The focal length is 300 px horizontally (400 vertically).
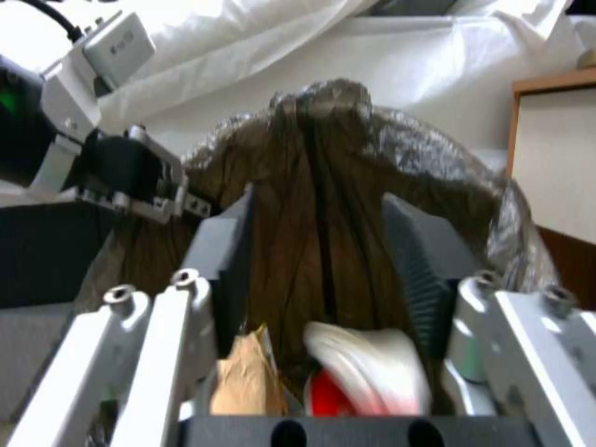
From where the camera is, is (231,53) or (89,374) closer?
(89,374)

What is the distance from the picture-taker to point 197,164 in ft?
0.826

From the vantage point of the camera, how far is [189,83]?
1.367 ft

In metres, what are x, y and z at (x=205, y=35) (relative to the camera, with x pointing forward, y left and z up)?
(0.397, 0.123, 0.186)

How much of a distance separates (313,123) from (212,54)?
226 millimetres

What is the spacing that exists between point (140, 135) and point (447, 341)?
0.186 m

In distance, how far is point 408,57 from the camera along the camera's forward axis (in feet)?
1.597

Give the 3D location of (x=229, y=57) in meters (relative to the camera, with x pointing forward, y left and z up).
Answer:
(0.417, 0.096, 0.172)

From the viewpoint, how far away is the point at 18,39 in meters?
0.377

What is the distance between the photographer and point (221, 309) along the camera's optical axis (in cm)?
8.6

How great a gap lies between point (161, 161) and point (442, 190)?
184mm

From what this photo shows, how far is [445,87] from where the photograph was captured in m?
0.484

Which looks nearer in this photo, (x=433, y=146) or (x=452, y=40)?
(x=433, y=146)

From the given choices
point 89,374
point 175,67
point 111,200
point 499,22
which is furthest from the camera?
point 499,22

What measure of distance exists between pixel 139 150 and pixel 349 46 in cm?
38.6

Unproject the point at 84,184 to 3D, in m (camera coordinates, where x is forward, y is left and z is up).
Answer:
(0.179, 0.128, 0.017)

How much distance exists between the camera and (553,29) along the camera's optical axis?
0.477 m

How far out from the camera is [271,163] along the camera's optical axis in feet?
0.939

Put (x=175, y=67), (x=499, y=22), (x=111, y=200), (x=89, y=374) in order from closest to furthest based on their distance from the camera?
(x=89, y=374)
(x=111, y=200)
(x=175, y=67)
(x=499, y=22)

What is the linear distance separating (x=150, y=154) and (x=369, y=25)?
41.0 cm

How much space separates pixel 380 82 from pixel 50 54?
0.458 m

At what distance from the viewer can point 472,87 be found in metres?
0.488
